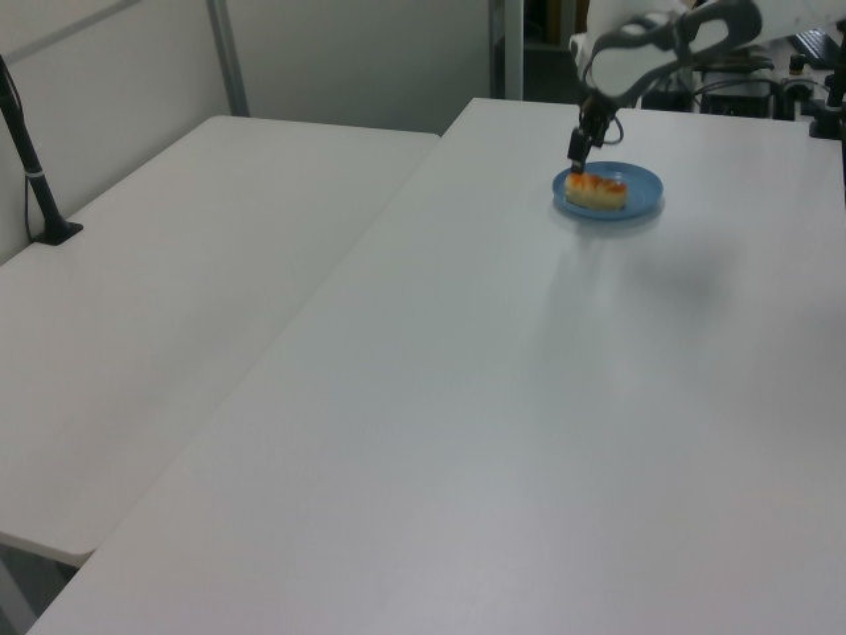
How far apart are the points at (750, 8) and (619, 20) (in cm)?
24.5
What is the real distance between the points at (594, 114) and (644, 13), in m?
0.193
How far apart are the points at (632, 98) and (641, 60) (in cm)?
6.4
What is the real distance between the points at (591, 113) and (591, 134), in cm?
4.6
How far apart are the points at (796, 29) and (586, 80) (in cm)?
35.9
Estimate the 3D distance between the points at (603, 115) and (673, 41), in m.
0.281
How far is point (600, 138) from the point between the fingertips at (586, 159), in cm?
4.6
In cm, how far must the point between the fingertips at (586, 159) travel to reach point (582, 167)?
4.7
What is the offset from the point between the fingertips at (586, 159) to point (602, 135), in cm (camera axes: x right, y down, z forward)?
2.7, -4.1, -0.4
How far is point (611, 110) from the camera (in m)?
1.303
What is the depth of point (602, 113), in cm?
130.4
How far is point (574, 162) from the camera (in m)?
1.380
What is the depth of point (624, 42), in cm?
108.3
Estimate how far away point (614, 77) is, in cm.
110.7
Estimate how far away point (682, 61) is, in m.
1.037
